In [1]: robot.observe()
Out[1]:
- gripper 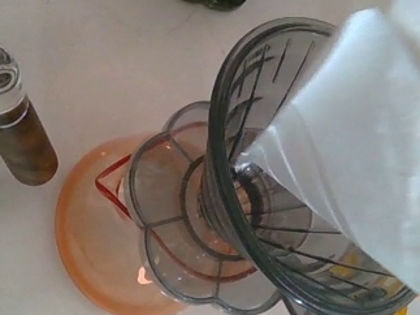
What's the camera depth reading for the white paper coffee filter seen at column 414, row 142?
12.6 centimeters
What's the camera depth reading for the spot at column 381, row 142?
12.7 centimeters
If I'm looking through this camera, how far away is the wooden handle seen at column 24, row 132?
20.2 centimeters
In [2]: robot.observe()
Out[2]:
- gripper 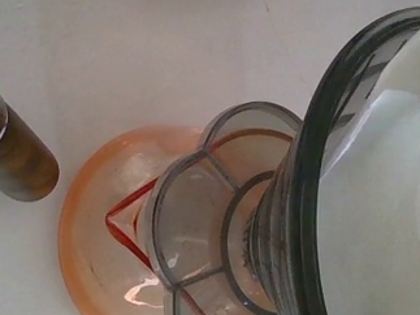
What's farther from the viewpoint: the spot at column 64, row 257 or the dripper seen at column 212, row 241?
The spot at column 64, row 257
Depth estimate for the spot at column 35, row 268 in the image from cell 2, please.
21.8 centimeters
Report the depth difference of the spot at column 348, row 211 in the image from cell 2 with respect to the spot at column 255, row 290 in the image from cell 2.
-7.2 centimeters
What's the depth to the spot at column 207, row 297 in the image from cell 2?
15.4 centimeters
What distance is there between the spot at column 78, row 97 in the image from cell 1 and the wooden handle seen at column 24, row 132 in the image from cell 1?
10.6 centimeters
